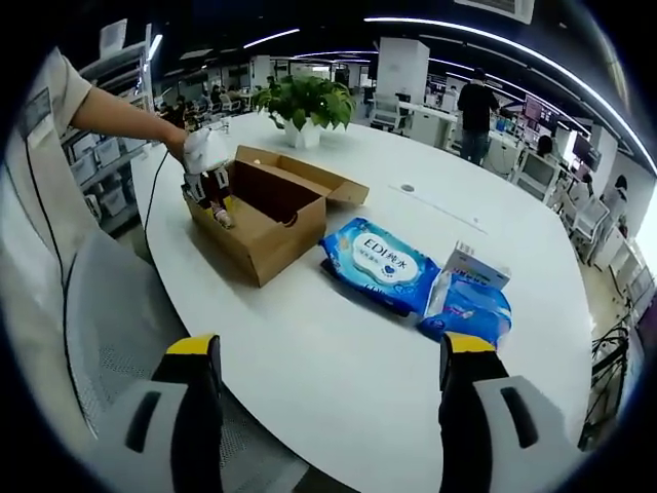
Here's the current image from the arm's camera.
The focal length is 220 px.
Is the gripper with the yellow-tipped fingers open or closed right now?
Open, fingers wide apart
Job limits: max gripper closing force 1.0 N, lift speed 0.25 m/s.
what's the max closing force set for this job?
1.0 N
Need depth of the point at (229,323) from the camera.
Roughly 26.6 cm
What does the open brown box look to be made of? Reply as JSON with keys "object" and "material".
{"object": "open brown box", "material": "cardboard"}
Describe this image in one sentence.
A wide-angle view in an open-plan office shows a gripper's two yellow-tipped fingers over a white table with blue wipe packs, a small box and a potted plant, while someone's hand holds a device over an open cardboard box.
